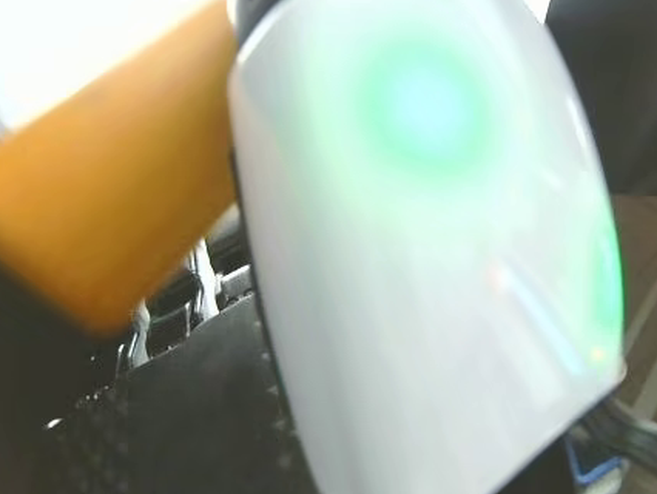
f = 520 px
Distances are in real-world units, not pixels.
Q1. I'd like to know the distance between pixel <0, 107> and pixel <654, 10>.
A1. distance from pixel <0, 107> to pixel <654, 10> is roughly 86.0 centimeters

Q2. Depth comparison between pixel <628, 155> and pixel <650, 207>: which is farther?
A2. In this photo, of pixel <628, 155> and pixel <650, 207>, the more distant one is pixel <650, 207>.

Q3. Looking at this photo, what's the depth of pixel <622, 50>?
A3. Pixel <622, 50> has a depth from the camera of 80.1 centimeters.

Q4. Looking at this photo, would you say pixel <654, 10> is nearer to the camera than pixel <0, 107>?
A4. no

Q5. Find the distance between pixel <650, 207> and pixel <622, 50>.
A5. From pixel <650, 207> to pixel <622, 50> it is 255.1 centimeters.

